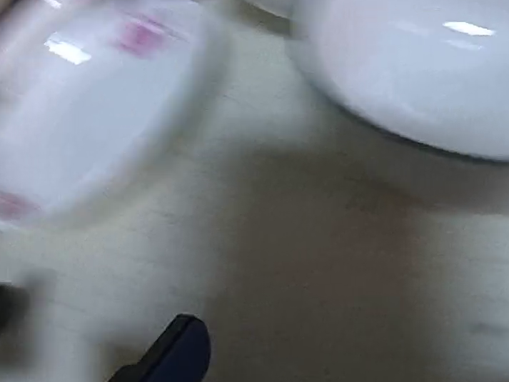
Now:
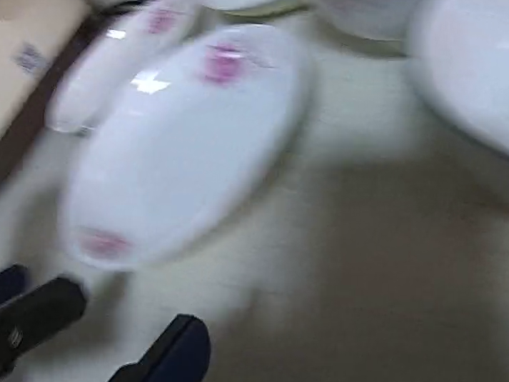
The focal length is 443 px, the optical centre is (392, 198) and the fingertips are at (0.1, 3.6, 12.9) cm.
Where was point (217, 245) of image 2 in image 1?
[116, 214]
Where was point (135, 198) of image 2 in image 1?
[42, 162]
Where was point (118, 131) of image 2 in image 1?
[31, 94]
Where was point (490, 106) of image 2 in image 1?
[387, 90]
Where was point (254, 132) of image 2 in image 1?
[158, 101]
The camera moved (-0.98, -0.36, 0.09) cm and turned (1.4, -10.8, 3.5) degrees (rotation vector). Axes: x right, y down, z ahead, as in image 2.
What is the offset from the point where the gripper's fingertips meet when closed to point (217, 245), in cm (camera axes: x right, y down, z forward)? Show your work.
Match in image 1: (116, 214)
Lens distortion: too large to triangulate
Depth by eye ≈ 18.0 cm
Right of the camera ≈ -7.6 cm
Down from the camera ≈ 2.0 cm
From the fingertips = (right, down, depth) - fingertips = (-7.6, 2.0, 18.0) - (0.1, 3.6, 12.9) = (-7.7, -1.6, 5.1) cm
Would closing now pinch that exact spot? no
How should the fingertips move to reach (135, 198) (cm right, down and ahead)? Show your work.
Match in image 1: (42, 162)
Lens distortion: too large to triangulate
Depth by eye ≈ 20.4 cm
Right of the camera ≈ -13.5 cm
Down from the camera ≈ 0.0 cm
From the fingertips = (right, down, depth) - fingertips = (-13.5, 0.0, 20.4) - (0.1, 3.6, 12.9) = (-13.6, -3.6, 7.5) cm
Would closing now pinch that exact spot? no
